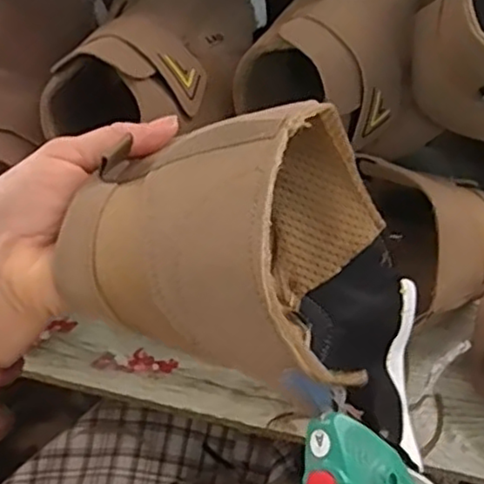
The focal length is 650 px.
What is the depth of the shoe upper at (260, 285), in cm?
34.7
